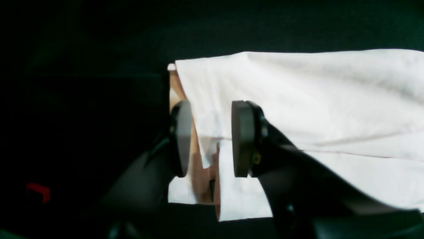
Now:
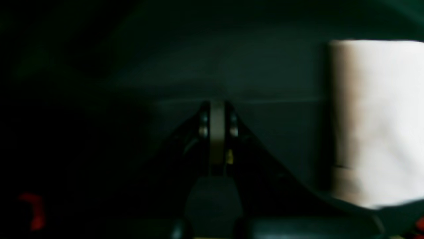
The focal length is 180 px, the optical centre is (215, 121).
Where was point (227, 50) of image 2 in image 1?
[292, 22]
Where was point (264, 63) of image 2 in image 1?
[335, 39]
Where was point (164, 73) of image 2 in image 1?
[216, 47]
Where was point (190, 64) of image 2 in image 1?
[248, 37]
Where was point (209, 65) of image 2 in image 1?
[269, 39]
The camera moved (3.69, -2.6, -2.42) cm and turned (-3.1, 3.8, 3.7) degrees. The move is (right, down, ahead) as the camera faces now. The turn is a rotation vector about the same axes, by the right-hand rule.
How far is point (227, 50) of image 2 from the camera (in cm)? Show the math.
Match in image 1: (292, 22)
Lens distortion: small
Corrected for the turn = (292, 22) rotated by (3.1, -3.8, -3.7) degrees = (274, 7)
Parallax in x = 274 - 227 = 47 px
Pixels from centre = 274 - 215 = 59 px
Depth = (focal length · move right - pixels from centre · move ahead) / parallax = (180 · 3.69 - 59 · (-2.42)) / 47 = (664.2 - (-142.78)) / 47 = 806.98 / 47 = 17.2 cm
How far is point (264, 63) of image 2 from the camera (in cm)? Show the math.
Match in image 1: (335, 39)
Lens distortion: small
Corrected for the turn = (335, 39) rotated by (3.1, -3.8, -3.7) degrees = (316, 23)
Parallax in x = 316 - 264 = 52 px
Pixels from centre = 316 - 215 = 101 px
Depth = (focal length · move right - pixels from centre · move ahead) / parallax = (180 · 3.69 - 101 · (-2.42)) / 52 = (664.2 - (-244.42)) / 52 = 908.62 / 52 = 17.5 cm
